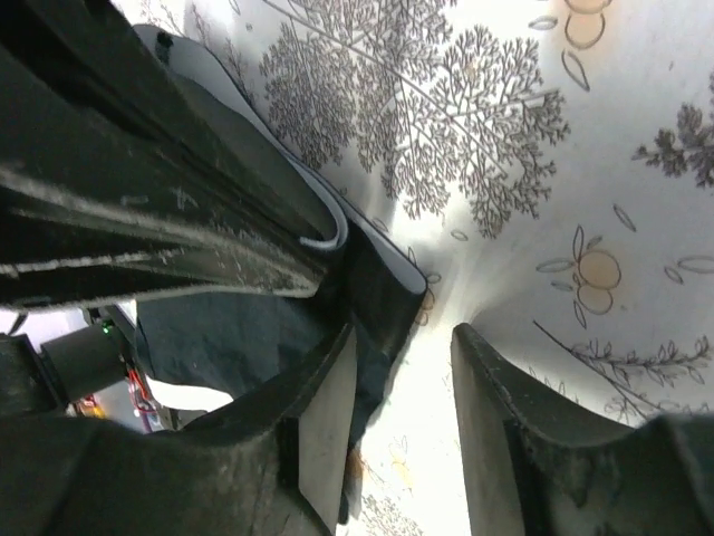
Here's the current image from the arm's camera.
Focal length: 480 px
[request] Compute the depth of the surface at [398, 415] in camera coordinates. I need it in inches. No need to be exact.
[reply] 8 inches
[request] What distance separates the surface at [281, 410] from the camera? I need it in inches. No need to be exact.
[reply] 3 inches
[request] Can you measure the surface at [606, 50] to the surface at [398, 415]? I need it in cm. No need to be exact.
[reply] 15 centimeters
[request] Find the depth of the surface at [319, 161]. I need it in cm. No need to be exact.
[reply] 18 centimeters
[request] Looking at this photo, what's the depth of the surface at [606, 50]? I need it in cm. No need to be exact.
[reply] 9 centimeters
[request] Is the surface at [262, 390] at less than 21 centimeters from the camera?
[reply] yes
